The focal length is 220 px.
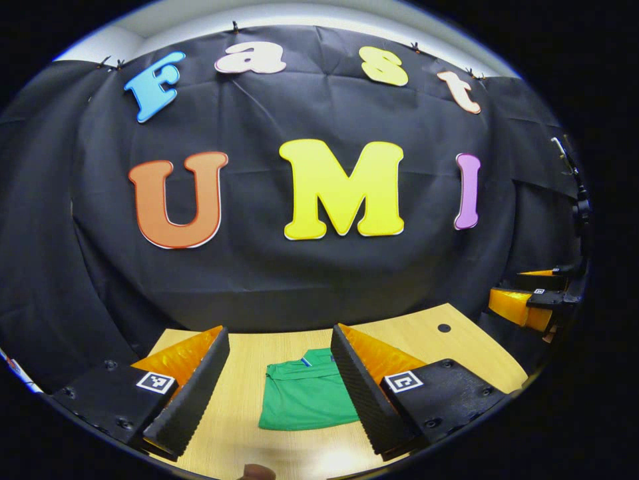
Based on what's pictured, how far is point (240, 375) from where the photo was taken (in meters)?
0.40

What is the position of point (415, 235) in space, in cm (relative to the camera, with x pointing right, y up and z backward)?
(29.4, 1.8, -60.2)

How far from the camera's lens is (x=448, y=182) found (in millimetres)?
585

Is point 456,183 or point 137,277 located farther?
point 456,183

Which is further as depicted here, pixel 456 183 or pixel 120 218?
pixel 456 183

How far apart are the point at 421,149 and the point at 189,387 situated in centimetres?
73.1

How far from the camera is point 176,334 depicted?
511 millimetres

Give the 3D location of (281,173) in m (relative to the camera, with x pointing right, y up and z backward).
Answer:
(-0.087, 0.183, -0.489)

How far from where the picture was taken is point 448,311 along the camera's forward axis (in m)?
0.68

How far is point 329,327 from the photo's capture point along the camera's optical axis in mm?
630

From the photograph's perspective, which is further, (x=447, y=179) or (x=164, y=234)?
(x=447, y=179)

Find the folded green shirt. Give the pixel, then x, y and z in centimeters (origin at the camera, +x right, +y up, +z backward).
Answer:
(307, 398), at (-0.7, -39.5, -34.8)

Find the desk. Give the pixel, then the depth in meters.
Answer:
[255, 401], 0.325 meters

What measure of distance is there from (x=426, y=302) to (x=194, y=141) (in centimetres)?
93.6

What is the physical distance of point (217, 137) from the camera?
0.44 m

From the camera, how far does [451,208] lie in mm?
599

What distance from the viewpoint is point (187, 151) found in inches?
16.84

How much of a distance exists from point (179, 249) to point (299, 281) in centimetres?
33.9

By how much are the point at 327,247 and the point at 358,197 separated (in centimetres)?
16.6
